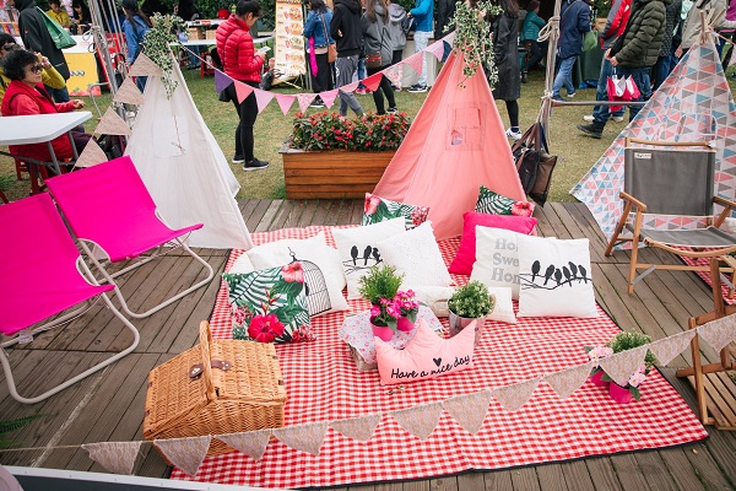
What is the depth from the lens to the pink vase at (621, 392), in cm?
301.6
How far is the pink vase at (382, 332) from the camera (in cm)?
325.8
